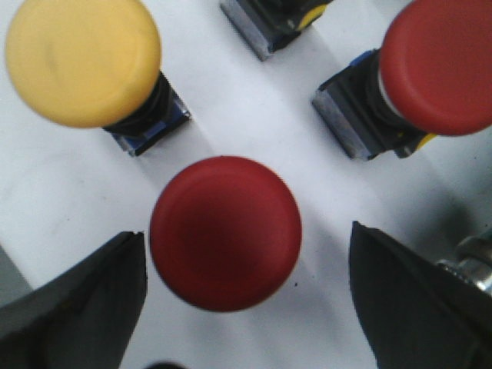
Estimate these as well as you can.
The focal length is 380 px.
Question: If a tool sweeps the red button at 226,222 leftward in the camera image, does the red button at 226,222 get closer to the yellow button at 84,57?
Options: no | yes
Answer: yes

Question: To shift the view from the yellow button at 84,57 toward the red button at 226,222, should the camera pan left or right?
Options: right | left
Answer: right

